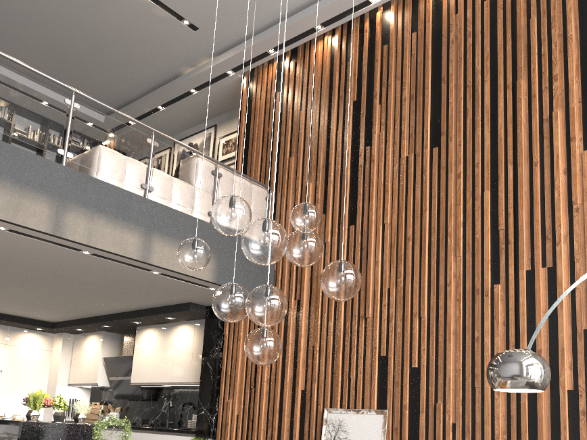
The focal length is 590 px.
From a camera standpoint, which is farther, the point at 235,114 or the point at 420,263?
the point at 235,114

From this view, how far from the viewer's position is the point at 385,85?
648 cm

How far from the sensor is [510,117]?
5373 mm

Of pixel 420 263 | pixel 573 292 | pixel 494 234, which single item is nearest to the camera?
pixel 573 292

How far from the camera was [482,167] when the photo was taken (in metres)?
5.43

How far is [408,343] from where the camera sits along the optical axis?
531 cm

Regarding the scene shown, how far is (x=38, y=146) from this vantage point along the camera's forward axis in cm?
495

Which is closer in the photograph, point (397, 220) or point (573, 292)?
point (573, 292)

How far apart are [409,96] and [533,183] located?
1.71m

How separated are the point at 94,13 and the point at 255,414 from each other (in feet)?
16.8

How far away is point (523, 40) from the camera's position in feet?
18.3

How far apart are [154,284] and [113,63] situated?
3.70 metres

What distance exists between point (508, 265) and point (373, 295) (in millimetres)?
1322

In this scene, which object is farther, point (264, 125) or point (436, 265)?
point (264, 125)

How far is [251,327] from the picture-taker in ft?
22.0

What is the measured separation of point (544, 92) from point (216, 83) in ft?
14.8

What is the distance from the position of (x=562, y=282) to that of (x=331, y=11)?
3981 millimetres

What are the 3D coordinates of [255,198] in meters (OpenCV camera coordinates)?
(-0.43, -0.23, 6.83)

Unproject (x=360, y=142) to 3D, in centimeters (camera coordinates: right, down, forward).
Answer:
(70, -79, 646)

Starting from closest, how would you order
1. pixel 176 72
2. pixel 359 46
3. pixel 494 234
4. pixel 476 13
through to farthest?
1. pixel 494 234
2. pixel 476 13
3. pixel 359 46
4. pixel 176 72

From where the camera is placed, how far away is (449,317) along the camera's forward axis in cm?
512

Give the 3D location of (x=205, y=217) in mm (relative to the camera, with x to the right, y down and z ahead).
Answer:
(-915, -21, 6222)

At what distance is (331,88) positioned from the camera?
23.0ft
